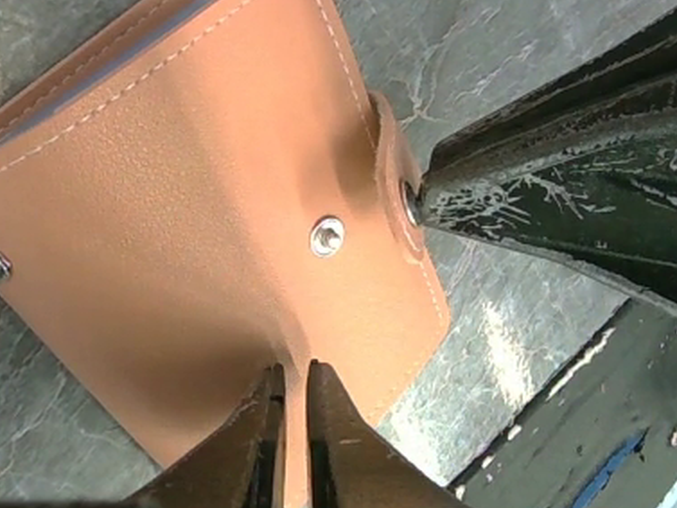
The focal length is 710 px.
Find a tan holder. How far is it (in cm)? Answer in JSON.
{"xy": [202, 219], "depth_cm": 12.7}
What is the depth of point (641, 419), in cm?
30.0
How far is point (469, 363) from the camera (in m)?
0.219
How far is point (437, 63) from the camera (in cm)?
18.2
